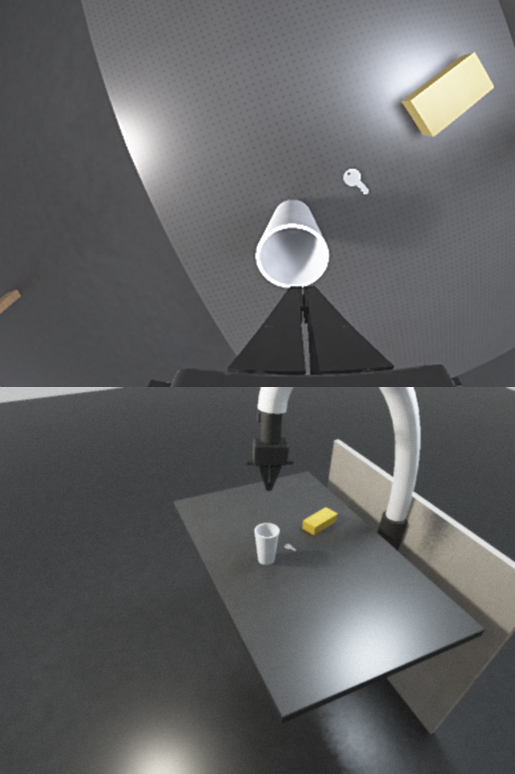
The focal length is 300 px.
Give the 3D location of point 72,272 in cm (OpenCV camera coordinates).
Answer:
(-102.1, 41.8, 136.6)

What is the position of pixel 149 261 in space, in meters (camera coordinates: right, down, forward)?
(-0.497, 0.306, 1.270)

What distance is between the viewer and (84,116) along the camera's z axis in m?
1.119

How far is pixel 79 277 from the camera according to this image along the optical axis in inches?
53.87

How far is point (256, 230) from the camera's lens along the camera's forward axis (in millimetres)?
388

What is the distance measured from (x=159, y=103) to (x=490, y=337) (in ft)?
2.304

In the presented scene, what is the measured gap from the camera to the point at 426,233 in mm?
361

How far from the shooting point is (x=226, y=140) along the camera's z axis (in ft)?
1.181

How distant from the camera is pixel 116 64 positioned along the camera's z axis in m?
0.348

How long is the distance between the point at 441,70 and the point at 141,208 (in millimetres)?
1176

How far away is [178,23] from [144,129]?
0.146 m

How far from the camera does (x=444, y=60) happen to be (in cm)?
29.7

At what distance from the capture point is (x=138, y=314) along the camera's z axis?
1.377 m

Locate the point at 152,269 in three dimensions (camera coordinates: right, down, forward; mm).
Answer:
(-490, 346, 1281)

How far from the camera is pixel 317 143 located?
1.141 feet
